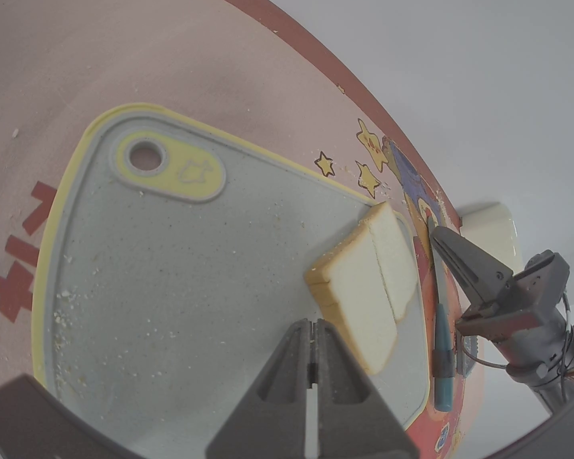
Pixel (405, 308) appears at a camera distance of 15 cm.
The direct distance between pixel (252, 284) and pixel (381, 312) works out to 8 cm.
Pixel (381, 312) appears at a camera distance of 11 cm.
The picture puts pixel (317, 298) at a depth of 10 cm.
